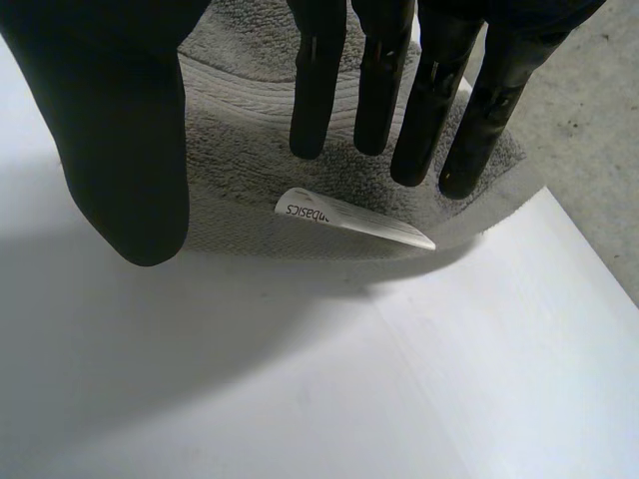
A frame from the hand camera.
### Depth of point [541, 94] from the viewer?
That's 0.587 metres.

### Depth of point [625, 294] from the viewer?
That's 0.532 metres.

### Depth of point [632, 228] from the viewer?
That's 0.537 metres.

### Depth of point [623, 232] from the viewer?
That's 0.543 metres.

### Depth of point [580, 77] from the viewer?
That's 0.553 metres.

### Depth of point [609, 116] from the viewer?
That's 0.538 metres.

